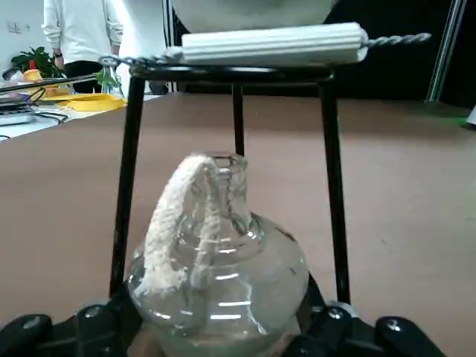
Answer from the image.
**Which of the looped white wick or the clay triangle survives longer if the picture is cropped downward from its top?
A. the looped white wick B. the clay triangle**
A

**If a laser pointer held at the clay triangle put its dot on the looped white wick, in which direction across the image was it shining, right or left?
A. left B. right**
A

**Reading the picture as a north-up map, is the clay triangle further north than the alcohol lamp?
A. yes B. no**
A

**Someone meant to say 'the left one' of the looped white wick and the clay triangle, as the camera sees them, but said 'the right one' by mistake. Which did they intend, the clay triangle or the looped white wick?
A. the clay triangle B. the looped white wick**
B

